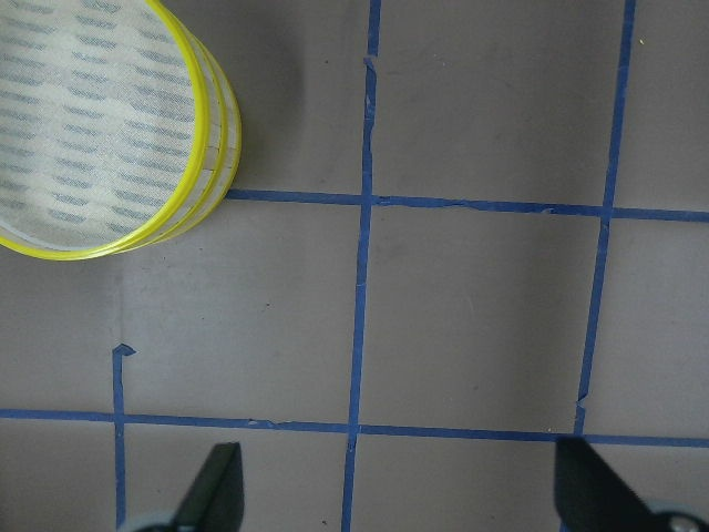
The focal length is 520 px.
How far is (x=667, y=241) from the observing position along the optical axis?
1.663 feet

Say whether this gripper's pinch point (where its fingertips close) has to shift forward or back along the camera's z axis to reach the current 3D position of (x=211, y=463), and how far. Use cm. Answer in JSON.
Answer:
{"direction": "back", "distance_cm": 2.8}

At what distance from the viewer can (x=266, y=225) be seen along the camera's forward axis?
50.5cm

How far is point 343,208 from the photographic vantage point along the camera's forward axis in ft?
1.649

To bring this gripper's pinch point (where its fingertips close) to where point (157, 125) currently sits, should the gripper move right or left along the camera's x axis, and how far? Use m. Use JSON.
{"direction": "left", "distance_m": 0.169}

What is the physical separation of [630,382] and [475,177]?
0.267 m

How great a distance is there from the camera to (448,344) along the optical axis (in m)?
0.524

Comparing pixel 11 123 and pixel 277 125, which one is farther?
pixel 277 125

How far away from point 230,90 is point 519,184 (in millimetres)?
285

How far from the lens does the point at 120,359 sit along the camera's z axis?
526 mm

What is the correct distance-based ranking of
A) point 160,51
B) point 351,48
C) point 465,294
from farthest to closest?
point 465,294 > point 351,48 > point 160,51

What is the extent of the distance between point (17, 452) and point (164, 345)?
203mm

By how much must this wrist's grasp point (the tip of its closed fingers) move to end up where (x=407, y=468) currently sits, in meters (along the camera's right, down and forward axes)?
(0.041, 0.156, 0.385)

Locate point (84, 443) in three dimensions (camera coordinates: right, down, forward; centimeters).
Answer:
(-28.6, 18.7, 54.0)

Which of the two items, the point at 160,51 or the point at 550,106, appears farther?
the point at 550,106

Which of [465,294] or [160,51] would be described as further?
[465,294]

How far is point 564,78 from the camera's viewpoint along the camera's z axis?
48.2 cm

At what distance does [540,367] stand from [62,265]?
491mm

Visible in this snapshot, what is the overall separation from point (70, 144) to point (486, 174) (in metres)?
0.364

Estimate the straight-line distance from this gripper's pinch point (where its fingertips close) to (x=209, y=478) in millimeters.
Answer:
60

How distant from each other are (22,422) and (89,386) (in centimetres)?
8.4

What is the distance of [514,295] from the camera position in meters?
0.516

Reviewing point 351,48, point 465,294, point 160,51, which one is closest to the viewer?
point 160,51

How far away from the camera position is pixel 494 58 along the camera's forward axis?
0.480 meters

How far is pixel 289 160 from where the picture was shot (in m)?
0.495

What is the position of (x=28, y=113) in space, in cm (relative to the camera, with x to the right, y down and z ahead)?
(-26.0, -12.1, 40.5)

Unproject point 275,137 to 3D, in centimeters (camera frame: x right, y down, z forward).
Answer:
(-7.8, -12.2, 49.2)
